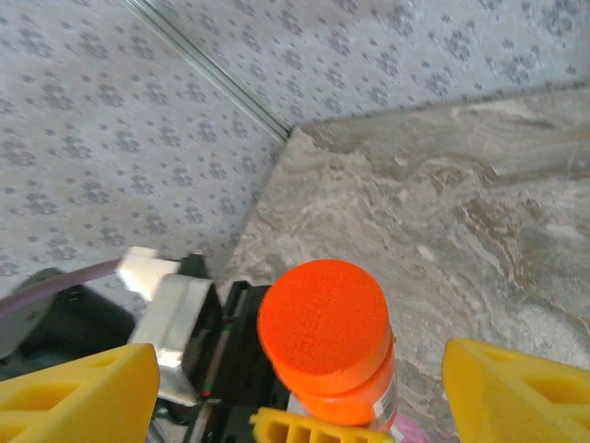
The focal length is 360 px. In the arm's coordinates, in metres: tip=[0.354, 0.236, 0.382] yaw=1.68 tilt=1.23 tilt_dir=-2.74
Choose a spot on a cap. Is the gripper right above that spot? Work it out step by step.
Cap: pixel (323, 323)
Going straight down, the gripper lands: below the picture
Error right in the picture ≈ -0.013 m
Error up in the picture ≈ 0.023 m
Picture right, in the arm's axes = (cos(yaw), sin(yaw)) = (cos(1.68), sin(1.68)) = (-0.109, 0.994)
Picture up, in the arm's axes = (-sin(yaw), cos(yaw)) = (-0.994, -0.109)
Move = error right × picture right + error up × picture up = -0.013 × (-0.109, 0.994) + 0.023 × (-0.994, -0.109) = (-0.021, -0.015) m
Target = tip + move = (0.354, 0.236) + (-0.021, -0.015) = (0.333, 0.221) m
Length of the move = √((-0.021)² + (-0.015)²) = 0.026 m
Lined up (within 0.02 m)? 0.026 ≥ 0.02, so no
